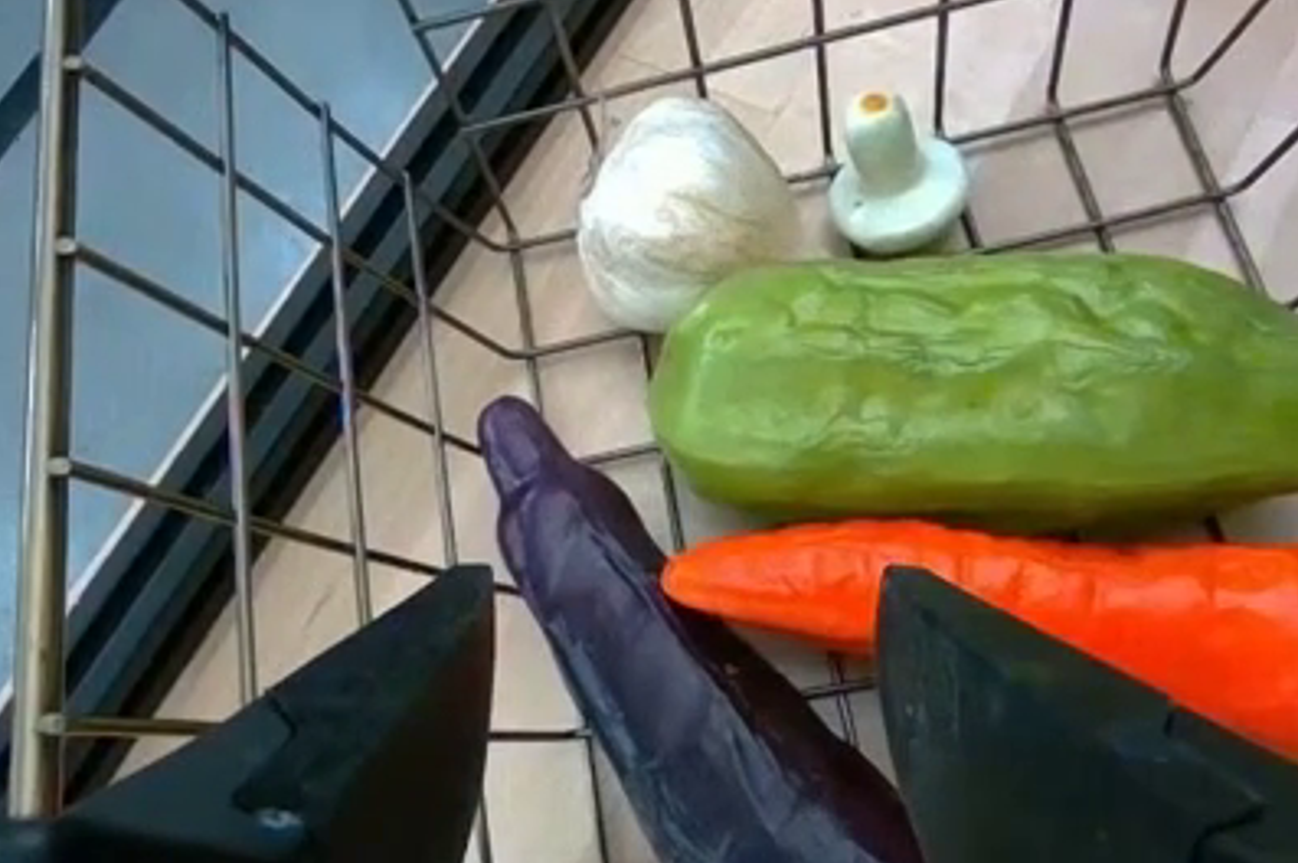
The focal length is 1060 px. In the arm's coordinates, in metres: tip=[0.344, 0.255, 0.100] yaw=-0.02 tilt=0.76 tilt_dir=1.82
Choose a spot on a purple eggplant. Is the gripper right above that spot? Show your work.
Purple eggplant: pixel (691, 691)
Spot straight below the gripper: (770, 695)
Gap right in the image ≈ -0.013 m
Gap up in the image ≈ 0.001 m
Image right, in the arm's axes = (cos(yaw), sin(yaw)) = (cos(-0.02), sin(-0.02)) = (1.000, -0.020)
Image up, in the arm's axes = (-sin(yaw), cos(yaw)) = (0.020, 1.000)
Move = gap right · image right + gap up · image up = -0.013 · (1.000, -0.020) + 0.001 · (0.020, 1.000) = (-0.013, 0.001) m
Goal = tip + move = (0.344, 0.255) + (-0.013, 0.001) = (0.331, 0.256) m
Distance to move = √((-0.013)² + 0.001²) = 0.013 m
Lined up (within 0.02 m)? 0.013 < 0.02, so yes
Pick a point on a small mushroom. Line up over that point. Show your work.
Small mushroom: pixel (897, 168)
Spot straight below the gripper: (770, 695)
Gap right in the image ≈ 0.031 m
Gap up in the image ≈ 0.105 m
Image right, in the arm's axes = (cos(yaw), sin(yaw)) = (cos(-0.02), sin(-0.02)) = (1.000, -0.020)
Image up, in the arm's axes = (-sin(yaw), cos(yaw)) = (0.020, 1.000)
Move = gap right · image right + gap up · image up = 0.031 · (1.000, -0.020) + 0.105 · (0.020, 1.000) = (0.033, 0.104) m
Goal = tip + move = (0.344, 0.255) + (0.033, 0.104) = (0.377, 0.359) m
Distance to move = √(0.033² + 0.104²) = 0.109 m
Lined up already (within 0.02 m)? 0.109 ≥ 0.02, so no
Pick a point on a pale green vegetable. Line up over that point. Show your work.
Pale green vegetable: pixel (1018, 397)
Spot straight below the gripper: (770, 695)
Gap right in the image ≈ 0.044 m
Gap up in the image ≈ 0.044 m
Image right, in the arm's axes = (cos(yaw), sin(yaw)) = (cos(-0.02), sin(-0.02)) = (1.000, -0.020)
Image up, in the arm's axes = (-sin(yaw), cos(yaw)) = (0.020, 1.000)
Move = gap right · image right + gap up · image up = 0.044 · (1.000, -0.020) + 0.044 · (0.020, 1.000) = (0.045, 0.043) m
Goal = tip + move = (0.344, 0.255) + (0.045, 0.043) = (0.389, 0.298) m
Distance to move = √(0.045² + 0.043²) = 0.062 m
Lined up already (within 0.02 m)? 0.062 ≥ 0.02, so no
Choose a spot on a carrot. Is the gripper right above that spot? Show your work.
Carrot: pixel (1181, 639)
Spot straight below the gripper: (770, 695)
Gap right in the image ≈ 0.065 m
Gap up in the image ≈ 0.006 m
Image right, in the arm's axes = (cos(yaw), sin(yaw)) = (cos(-0.02), sin(-0.02)) = (1.000, -0.020)
Image up, in the arm's axes = (-sin(yaw), cos(yaw)) = (0.020, 1.000)
Move = gap right · image right + gap up · image up = 0.065 · (1.000, -0.020) + 0.006 · (0.020, 1.000) = (0.065, 0.005) m
Goal = tip + move = (0.344, 0.255) + (0.065, 0.005) = (0.409, 0.260) m
Distance to move = √(0.065² + 0.005²) = 0.065 m
Lined up (within 0.02 m)? 0.065 ≥ 0.02, so no
